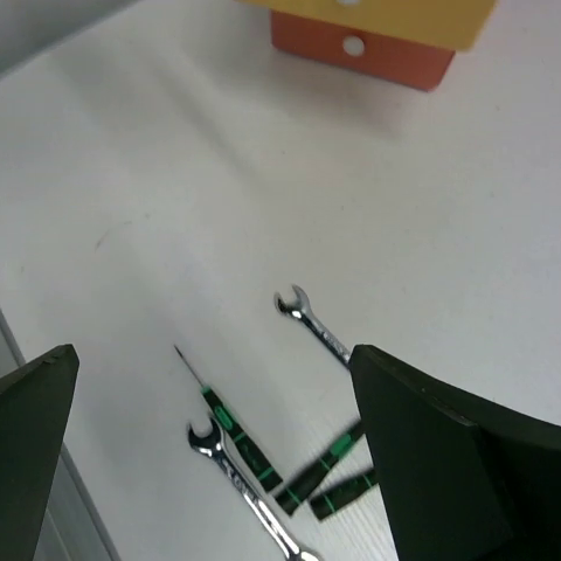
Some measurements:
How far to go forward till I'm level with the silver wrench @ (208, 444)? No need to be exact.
approx. 7 cm
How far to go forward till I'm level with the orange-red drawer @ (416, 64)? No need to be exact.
approx. 38 cm
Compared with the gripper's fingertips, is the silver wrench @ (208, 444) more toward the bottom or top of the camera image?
bottom
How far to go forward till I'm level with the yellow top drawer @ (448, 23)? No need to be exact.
approx. 24 cm
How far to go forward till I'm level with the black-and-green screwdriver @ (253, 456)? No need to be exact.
approx. 6 cm
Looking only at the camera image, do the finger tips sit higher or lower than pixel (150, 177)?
lower
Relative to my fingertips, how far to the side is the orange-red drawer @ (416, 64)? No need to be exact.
right: 20 cm
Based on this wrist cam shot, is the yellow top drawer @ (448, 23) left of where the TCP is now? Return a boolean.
false
